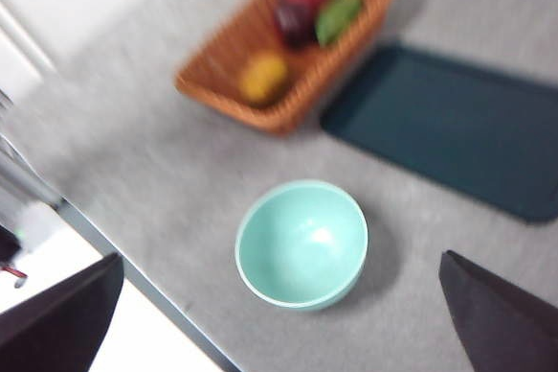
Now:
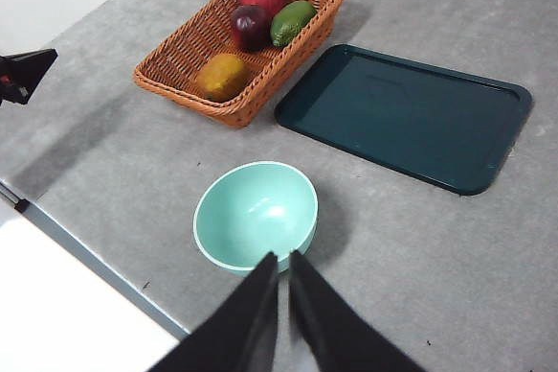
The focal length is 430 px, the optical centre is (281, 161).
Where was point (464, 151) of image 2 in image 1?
[534, 172]
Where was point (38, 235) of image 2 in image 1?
[84, 246]
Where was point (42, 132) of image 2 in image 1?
[87, 137]
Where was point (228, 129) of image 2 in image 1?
[271, 138]
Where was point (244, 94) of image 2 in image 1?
[287, 101]
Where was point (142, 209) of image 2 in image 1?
[184, 223]
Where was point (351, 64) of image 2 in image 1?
[404, 66]
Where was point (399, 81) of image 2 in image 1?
[458, 86]
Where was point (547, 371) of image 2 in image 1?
out of view
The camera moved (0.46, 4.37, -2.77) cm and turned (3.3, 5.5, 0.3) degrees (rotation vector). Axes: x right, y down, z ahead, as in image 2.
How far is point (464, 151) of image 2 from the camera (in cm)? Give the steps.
In image 1: (534, 172)
Lens distortion: small
Corrected for the turn = (534, 172) rotated by (-3.3, -5.5, -0.3) degrees = (482, 195)
Disparity in y = 195 - 151 = 44 px
Pixels from centre = 195 - 161 = 34 px
Depth = (focal length * move down - pixels from centre * move ahead) / disparity = (430 * 4.37 - 34 * (-2.77)) / 44 = (1879.1 - (-94.18)) / 44 = 1973.28 / 44 = 44.8 cm
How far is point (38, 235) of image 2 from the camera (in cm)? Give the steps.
In image 1: (84, 246)
Lens distortion: small
Corrected for the turn = (84, 246) rotated by (-3.3, -5.5, -0.3) degrees = (29, 278)
Disparity in y = 278 - 235 = 43 px
Pixels from centre = 278 - 161 = 117 px
Depth = (focal length * move down - pixels from centre * move ahead) / disparity = (430 * 4.37 - 117 * (-2.77)) / 43 = (1879.1 - (-324.09)) / 43 = 2203.19 / 43 = 51.2 cm
